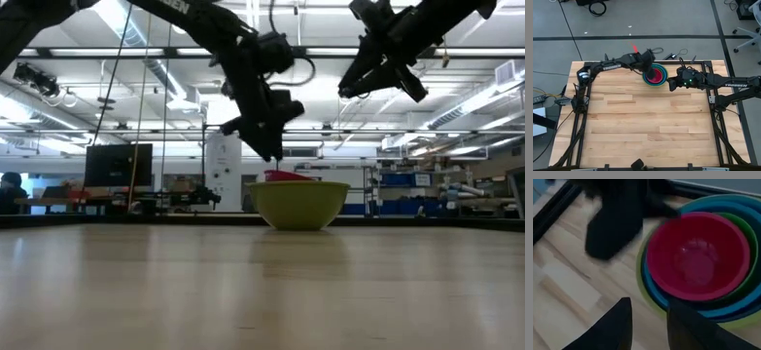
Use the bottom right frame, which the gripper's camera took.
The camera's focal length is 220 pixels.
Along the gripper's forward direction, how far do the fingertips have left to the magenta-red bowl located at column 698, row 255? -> 8.0 in
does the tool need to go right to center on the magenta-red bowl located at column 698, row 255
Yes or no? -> yes
